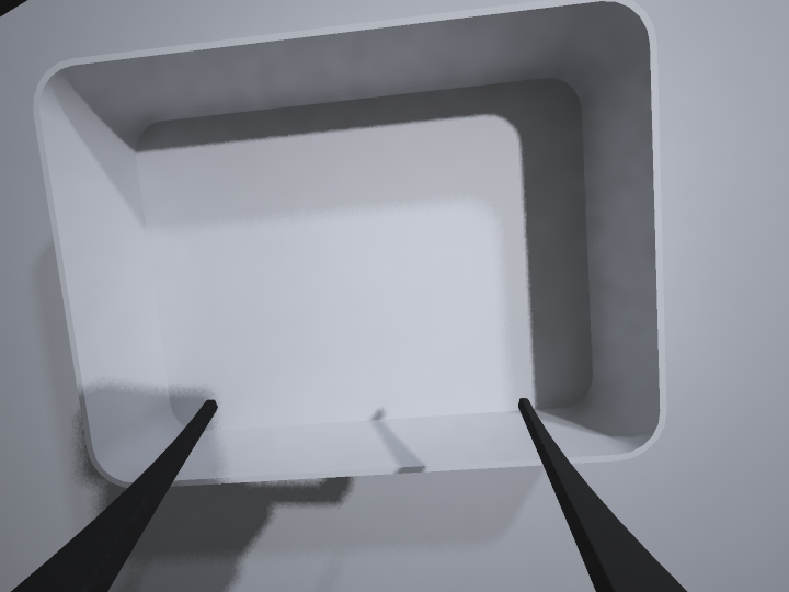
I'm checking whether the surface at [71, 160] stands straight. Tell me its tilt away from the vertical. approximately 0 degrees
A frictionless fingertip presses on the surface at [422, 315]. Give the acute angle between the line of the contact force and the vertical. approximately 0 degrees
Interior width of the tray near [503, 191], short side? approximately 7 in
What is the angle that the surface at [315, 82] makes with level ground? approximately 90 degrees
